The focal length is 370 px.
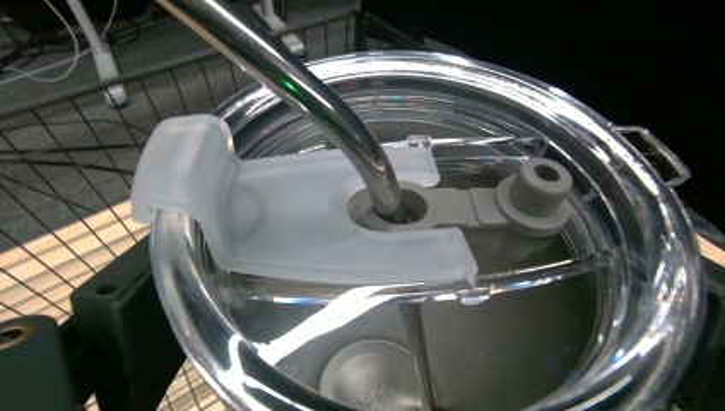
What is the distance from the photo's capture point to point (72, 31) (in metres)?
1.527

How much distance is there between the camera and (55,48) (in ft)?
4.968

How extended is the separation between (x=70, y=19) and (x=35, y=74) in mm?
266

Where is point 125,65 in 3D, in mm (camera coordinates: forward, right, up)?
(1482, -955, 563)

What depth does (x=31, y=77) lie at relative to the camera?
1.398 metres

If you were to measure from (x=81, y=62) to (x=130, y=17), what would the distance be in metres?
0.326

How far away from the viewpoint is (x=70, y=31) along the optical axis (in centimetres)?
141.7

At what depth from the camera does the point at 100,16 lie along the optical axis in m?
1.514

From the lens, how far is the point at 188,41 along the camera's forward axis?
160.9cm

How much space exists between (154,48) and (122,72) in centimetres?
19.0

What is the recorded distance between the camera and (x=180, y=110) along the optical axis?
137.2cm

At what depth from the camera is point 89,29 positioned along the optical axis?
4.543 feet

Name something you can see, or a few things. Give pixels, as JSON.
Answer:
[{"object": "metal straw", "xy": [291, 81]}, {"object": "clear lid", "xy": [428, 249]}]

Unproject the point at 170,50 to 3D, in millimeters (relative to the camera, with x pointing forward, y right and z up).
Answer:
(1565, -818, 659)
